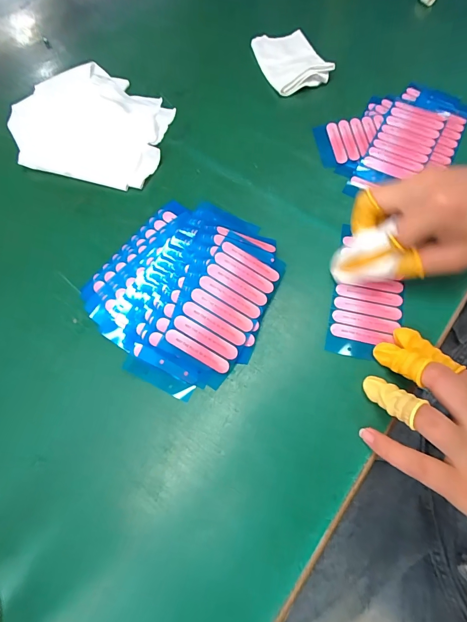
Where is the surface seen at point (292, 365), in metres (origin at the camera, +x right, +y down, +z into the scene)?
(0.045, 0.042, 0.258)

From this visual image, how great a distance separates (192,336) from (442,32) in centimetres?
48.7

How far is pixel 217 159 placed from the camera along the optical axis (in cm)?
33.3

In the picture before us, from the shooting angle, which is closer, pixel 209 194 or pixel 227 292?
pixel 227 292

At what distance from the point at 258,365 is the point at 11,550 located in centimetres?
19.8

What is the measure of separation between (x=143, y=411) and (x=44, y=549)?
0.328ft

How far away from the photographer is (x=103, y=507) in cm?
22.6

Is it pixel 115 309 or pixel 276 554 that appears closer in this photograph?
pixel 276 554

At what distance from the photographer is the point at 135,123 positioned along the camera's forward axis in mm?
345

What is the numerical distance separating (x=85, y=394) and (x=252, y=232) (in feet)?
0.624

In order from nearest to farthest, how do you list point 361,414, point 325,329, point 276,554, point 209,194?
1. point 276,554
2. point 361,414
3. point 325,329
4. point 209,194

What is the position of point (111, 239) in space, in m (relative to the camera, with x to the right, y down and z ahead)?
(-0.109, -0.064, 0.300)

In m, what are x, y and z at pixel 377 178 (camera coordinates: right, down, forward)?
(0.134, -0.123, 0.312)

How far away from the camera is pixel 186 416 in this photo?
0.246 metres

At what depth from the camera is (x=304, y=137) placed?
342 millimetres

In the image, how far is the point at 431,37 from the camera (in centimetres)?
40.4

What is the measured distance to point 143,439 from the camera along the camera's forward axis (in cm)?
24.1

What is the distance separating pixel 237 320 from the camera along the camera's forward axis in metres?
0.253

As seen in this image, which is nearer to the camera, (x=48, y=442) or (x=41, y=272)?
(x=48, y=442)

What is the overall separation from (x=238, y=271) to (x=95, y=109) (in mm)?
254

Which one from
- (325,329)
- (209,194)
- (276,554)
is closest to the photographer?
(276,554)

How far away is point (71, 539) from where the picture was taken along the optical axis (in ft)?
0.713

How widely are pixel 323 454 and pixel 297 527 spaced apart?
4.7 cm
